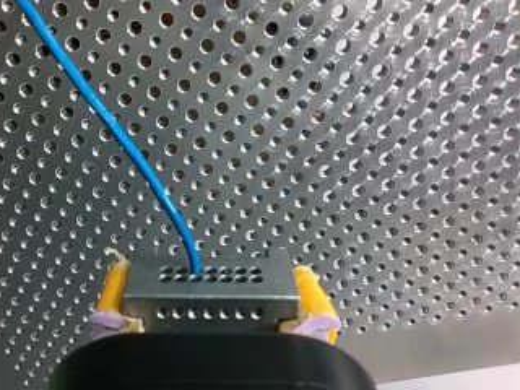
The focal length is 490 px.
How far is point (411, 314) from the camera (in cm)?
39.9
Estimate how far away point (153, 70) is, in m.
0.308
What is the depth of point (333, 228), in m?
0.361
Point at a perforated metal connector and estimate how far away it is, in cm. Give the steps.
Location: (234, 298)
Edge pixels: (123, 298), (295, 289)
Apparent size = √((295 - 123)² + (298 - 289)²) = 172 px
True size ≈ 4.0 cm
Depth = focal length × true size / apparent size = 490 × 4.0 / 172 = 11.4 cm
